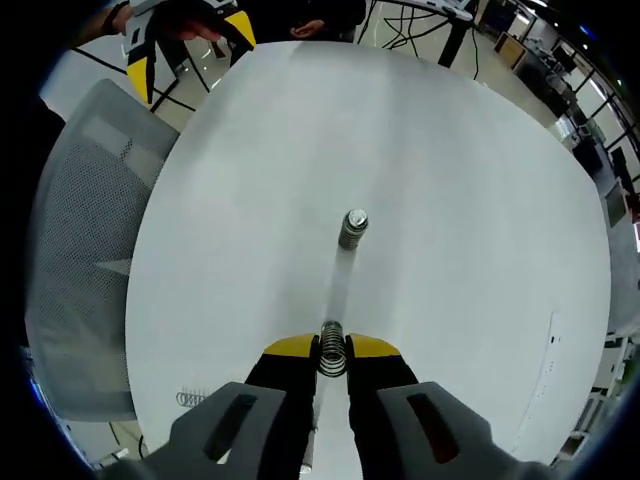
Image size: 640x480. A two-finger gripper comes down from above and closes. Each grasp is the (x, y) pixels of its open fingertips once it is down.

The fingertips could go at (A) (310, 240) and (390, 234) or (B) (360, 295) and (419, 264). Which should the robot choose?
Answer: A

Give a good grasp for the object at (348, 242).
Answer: [[327, 237], [374, 231]]

